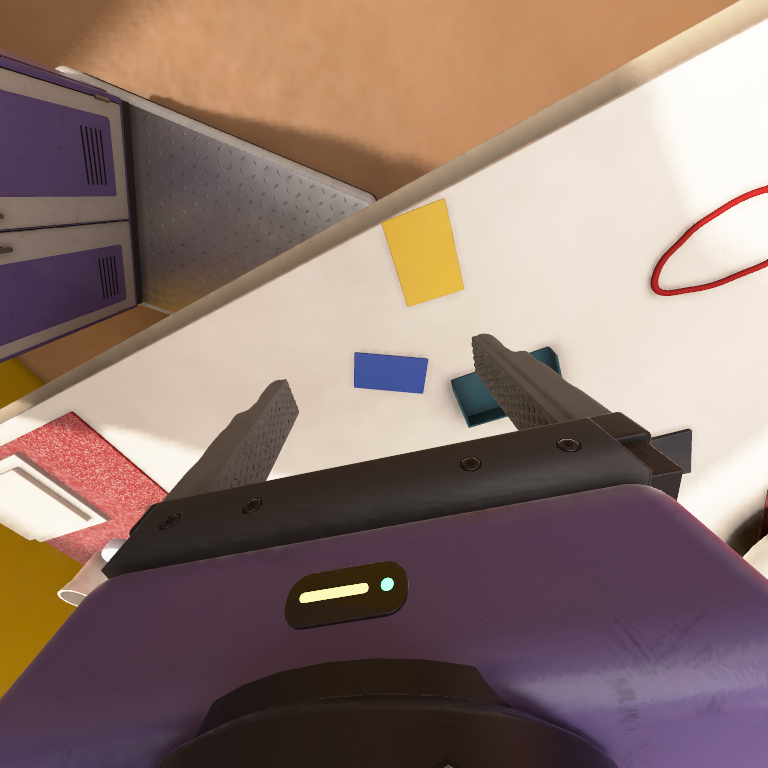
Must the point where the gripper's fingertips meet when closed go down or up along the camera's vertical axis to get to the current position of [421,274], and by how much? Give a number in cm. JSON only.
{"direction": "up", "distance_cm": 11.1}

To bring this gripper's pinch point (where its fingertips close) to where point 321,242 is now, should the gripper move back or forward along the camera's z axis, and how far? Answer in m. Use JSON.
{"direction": "forward", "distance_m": 0.183}

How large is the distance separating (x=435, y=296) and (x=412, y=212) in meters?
0.086

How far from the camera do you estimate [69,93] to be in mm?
567

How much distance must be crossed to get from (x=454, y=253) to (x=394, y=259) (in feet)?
0.201

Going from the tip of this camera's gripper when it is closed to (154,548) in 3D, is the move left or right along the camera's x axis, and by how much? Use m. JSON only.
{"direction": "left", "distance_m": 0.047}

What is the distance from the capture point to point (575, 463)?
0.198ft

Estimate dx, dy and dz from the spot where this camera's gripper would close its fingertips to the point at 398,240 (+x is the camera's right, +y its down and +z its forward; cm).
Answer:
(1.6, -14.0, 12.7)

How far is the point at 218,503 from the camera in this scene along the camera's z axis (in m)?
0.075

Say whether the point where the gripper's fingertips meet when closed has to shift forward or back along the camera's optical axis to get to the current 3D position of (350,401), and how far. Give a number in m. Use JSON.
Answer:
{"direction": "forward", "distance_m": 0.239}

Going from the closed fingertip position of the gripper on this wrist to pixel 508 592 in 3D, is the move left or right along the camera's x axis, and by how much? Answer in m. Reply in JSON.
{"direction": "right", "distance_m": 0.019}

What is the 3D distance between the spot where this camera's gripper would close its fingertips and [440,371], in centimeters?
21.8

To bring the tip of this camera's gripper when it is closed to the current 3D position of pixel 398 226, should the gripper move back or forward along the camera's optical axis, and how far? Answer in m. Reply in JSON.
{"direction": "forward", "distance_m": 0.120}

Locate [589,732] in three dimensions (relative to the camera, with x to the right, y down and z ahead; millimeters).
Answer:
(23, 39, 35)

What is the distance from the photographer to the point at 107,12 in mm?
755

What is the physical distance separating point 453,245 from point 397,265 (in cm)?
5.9

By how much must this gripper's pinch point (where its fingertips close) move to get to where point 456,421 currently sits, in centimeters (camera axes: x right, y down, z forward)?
(10.2, 5.7, 24.4)

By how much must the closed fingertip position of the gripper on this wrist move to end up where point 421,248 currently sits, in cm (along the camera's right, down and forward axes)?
(4.0, -13.3, 12.9)

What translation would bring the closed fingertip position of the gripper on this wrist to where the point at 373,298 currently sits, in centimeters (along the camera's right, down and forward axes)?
(-1.0, -9.2, 16.3)

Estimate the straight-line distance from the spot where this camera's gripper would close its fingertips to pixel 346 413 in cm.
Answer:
26.0
